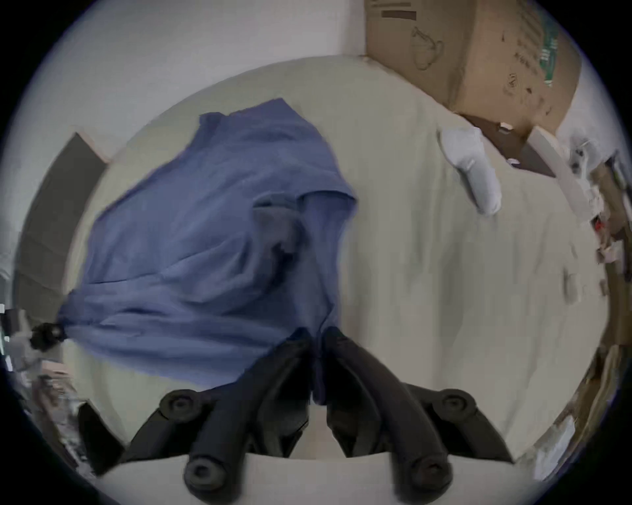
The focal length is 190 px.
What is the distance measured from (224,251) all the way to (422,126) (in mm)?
315

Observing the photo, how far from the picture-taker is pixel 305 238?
0.149 m

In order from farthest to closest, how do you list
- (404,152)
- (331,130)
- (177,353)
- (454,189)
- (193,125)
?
(193,125) > (331,130) > (404,152) > (454,189) > (177,353)

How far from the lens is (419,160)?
0.604ft

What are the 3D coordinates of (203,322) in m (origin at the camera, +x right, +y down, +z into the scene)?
(-0.096, 0.059, 0.134)

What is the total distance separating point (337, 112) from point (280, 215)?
0.214 m

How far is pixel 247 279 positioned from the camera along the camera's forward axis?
13.4cm

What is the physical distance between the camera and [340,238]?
0.156 meters

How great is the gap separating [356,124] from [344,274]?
8.39 inches

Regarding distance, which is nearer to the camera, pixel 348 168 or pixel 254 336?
pixel 254 336

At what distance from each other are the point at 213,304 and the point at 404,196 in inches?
7.89

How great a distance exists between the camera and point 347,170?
7.33 inches

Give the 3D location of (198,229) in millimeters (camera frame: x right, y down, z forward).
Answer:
(-113, -22, 156)

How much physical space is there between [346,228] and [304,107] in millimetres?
250

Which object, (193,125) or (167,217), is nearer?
(167,217)

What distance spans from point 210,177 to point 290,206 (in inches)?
4.50

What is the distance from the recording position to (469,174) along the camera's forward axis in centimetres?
16.3

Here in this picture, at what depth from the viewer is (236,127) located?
22.2 centimetres

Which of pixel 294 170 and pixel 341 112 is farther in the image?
pixel 341 112

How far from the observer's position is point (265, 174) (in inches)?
6.85

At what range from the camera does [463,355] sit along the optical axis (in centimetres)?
10.7

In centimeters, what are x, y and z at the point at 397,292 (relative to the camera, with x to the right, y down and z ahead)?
(6.4, 3.1, 13.6)

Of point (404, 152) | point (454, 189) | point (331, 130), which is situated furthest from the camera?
point (331, 130)
